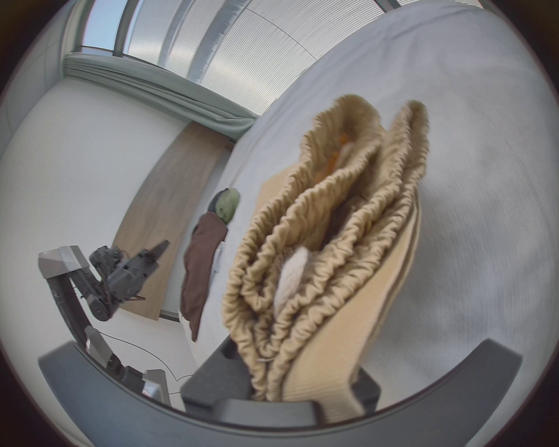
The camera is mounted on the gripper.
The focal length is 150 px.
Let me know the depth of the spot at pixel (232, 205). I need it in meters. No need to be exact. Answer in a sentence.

The spot at pixel (232, 205) has a depth from the camera of 0.44 meters.

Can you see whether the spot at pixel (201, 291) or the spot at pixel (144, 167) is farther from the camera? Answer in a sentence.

Of the two, the spot at pixel (201, 291) and the spot at pixel (144, 167), the farther is the spot at pixel (144, 167).

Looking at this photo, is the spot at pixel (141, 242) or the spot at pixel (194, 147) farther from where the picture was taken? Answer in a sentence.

In this photo, of the spot at pixel (141, 242) and the spot at pixel (194, 147), the more distant one is the spot at pixel (194, 147).

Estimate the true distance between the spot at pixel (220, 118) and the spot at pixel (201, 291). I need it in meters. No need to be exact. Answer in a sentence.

Between the spot at pixel (220, 118) and the spot at pixel (201, 291), the distance is 1.23 meters.

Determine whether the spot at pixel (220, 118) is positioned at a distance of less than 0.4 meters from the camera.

No

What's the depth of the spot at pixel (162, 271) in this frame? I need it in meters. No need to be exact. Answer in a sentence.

Judging by eye, the spot at pixel (162, 271) is 0.72 meters from the camera.

